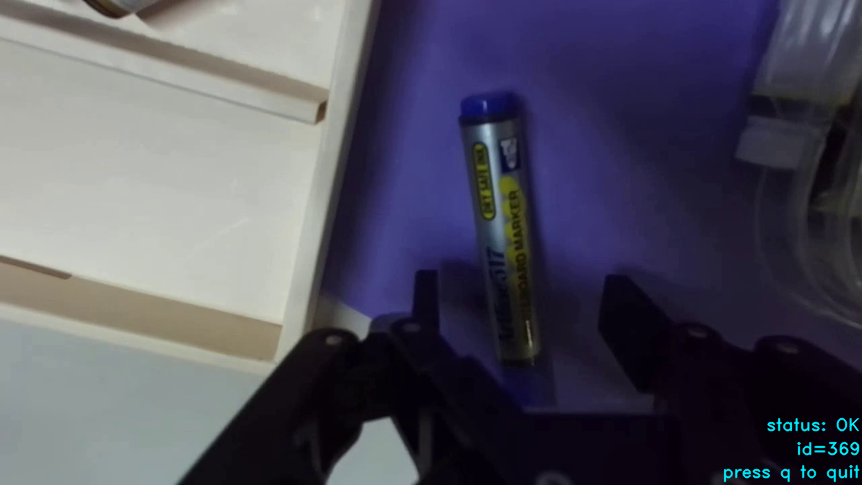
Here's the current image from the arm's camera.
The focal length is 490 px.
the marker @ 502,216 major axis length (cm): 9
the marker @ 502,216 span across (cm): 2
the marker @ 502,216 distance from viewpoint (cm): 15
